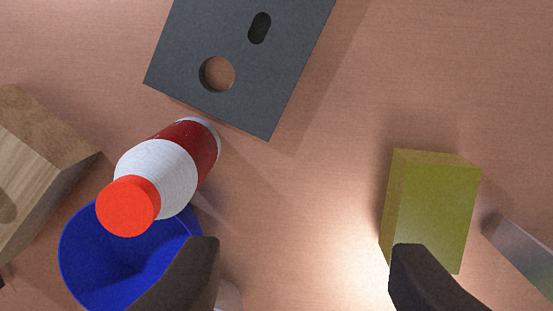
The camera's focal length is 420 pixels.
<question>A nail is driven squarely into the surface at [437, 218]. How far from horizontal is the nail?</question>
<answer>90°</answer>
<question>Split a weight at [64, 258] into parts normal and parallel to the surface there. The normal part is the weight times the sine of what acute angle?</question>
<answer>4°</answer>
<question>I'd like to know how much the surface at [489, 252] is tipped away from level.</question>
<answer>0°</answer>
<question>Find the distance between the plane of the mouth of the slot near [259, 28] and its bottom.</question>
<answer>16 millimeters</answer>
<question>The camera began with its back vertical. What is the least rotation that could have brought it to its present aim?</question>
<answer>76°</answer>
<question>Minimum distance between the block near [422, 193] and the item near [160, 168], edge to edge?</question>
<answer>145 millimeters</answer>
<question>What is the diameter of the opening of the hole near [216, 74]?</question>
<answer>28 millimeters</answer>
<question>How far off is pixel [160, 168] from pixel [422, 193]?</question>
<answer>192 millimeters</answer>
